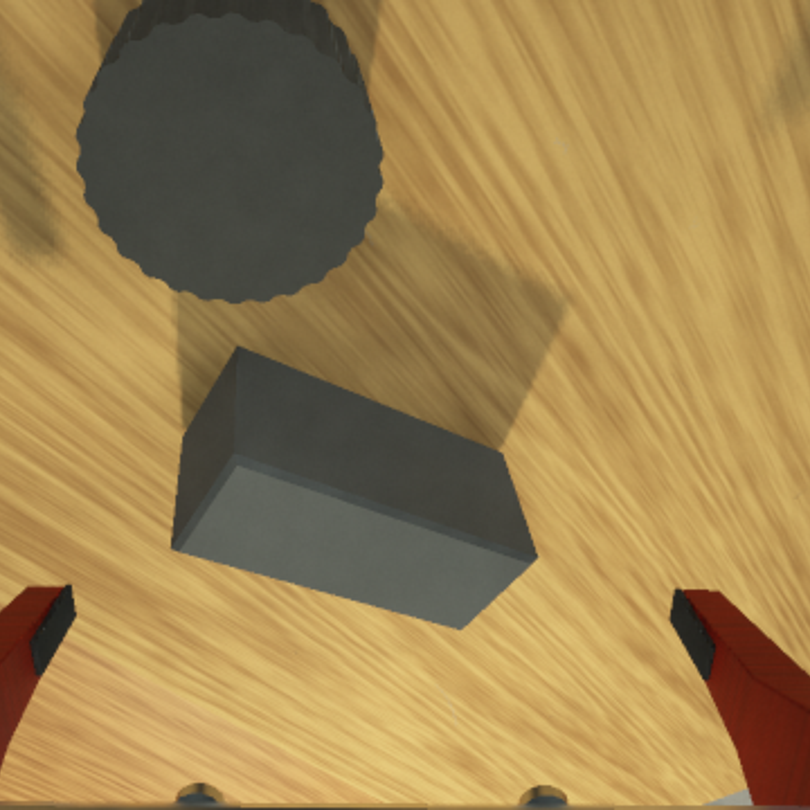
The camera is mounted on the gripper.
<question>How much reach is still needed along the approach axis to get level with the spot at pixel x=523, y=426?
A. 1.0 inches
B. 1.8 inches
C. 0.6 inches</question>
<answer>B</answer>
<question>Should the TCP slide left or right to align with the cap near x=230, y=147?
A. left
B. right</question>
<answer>A</answer>
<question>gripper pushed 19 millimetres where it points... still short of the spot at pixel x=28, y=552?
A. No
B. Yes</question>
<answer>B</answer>
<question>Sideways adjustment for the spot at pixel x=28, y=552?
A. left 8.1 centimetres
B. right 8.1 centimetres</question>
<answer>A</answer>
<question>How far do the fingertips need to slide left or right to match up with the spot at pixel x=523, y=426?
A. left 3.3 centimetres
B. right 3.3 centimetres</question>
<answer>B</answer>
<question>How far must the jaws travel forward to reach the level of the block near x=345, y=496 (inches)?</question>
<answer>0.2 inches.</answer>
